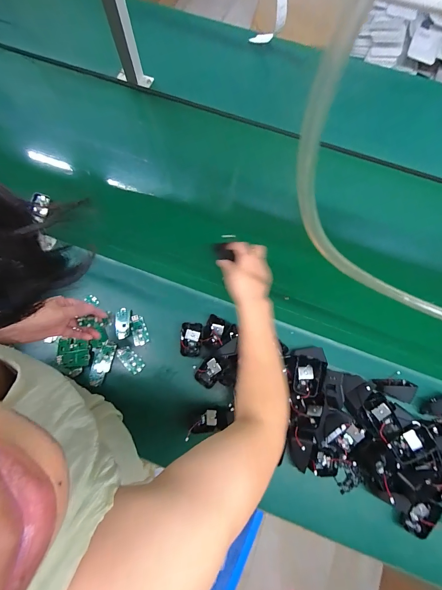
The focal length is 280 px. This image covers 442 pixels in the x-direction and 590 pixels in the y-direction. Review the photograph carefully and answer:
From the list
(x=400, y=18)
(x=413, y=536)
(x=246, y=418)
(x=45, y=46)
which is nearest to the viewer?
(x=246, y=418)

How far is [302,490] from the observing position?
548mm

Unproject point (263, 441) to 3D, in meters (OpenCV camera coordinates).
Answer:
(0.049, 0.166, 0.319)

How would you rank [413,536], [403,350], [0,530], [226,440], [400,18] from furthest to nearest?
[400,18] → [403,350] → [413,536] → [226,440] → [0,530]

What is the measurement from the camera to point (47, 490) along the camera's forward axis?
0.266ft

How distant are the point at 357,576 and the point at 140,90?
1.929 meters

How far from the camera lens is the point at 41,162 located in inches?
28.76

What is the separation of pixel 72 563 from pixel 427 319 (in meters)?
0.749

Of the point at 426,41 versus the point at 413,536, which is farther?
the point at 426,41

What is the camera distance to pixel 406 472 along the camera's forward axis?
0.499 meters

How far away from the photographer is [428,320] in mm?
649

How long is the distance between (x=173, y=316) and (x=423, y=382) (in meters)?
0.538

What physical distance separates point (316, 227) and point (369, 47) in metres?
2.112

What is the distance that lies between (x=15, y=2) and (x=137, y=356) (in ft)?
3.967

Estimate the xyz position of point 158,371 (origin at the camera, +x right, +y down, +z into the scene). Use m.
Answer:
(-0.130, 0.159, 0.585)

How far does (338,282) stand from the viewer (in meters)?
0.727

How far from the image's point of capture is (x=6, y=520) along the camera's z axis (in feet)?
0.221

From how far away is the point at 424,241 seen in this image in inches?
31.08

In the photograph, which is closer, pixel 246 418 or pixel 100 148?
pixel 246 418

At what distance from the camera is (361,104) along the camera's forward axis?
0.703 metres

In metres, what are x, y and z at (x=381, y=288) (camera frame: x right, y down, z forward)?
(0.129, -0.005, 0.226)

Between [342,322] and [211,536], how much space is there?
530 millimetres

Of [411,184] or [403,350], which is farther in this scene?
[411,184]
